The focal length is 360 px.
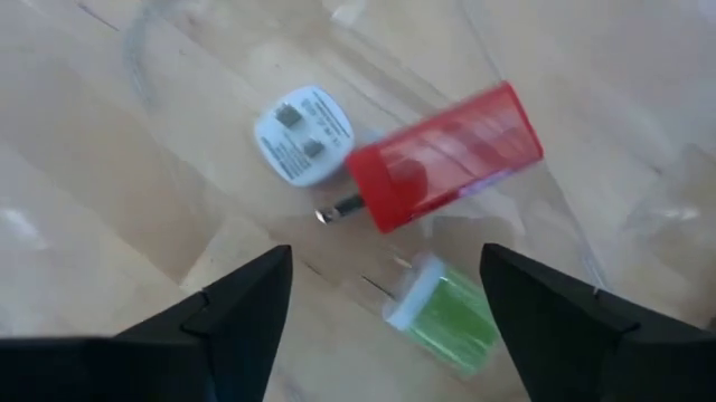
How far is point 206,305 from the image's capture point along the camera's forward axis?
0.068 metres

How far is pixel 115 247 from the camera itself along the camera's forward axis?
0.168m

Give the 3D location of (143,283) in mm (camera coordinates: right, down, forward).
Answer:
(-99, 39, 168)

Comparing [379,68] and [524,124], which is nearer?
[524,124]

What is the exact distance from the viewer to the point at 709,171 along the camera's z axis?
15.3 cm

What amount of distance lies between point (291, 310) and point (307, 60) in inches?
4.44

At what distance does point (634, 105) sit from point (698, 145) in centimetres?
3.1

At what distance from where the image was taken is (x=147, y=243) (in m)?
0.168

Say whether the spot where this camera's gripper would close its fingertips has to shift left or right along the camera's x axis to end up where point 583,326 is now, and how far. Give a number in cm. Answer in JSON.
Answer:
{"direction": "right", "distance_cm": 3.1}

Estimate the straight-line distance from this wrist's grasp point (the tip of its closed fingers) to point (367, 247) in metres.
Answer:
0.053

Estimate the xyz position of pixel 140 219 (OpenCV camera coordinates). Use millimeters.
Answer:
(-101, 10, 168)

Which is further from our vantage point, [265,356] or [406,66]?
[406,66]

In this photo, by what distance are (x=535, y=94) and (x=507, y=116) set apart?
0.061m

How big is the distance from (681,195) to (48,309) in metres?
0.290

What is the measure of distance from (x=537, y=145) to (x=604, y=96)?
7.6 cm

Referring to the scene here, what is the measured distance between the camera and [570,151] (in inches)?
6.15

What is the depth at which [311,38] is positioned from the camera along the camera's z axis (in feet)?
0.534

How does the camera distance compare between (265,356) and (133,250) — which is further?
(133,250)

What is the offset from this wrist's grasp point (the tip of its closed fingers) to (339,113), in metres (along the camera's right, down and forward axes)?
(-0.016, -0.047, 0.013)

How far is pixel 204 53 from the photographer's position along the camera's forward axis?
166 millimetres

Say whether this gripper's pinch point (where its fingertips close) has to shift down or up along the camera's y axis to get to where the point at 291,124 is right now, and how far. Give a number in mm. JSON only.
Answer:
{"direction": "up", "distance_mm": 44}

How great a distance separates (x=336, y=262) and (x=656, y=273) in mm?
138

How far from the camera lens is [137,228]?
0.551ft

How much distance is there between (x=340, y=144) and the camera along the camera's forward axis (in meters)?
0.122

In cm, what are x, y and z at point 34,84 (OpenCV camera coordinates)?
(-15.3, -5.4, 17.1)

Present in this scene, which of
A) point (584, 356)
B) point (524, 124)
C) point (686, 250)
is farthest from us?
point (686, 250)

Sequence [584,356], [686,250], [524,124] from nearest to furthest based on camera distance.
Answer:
[584,356] → [524,124] → [686,250]
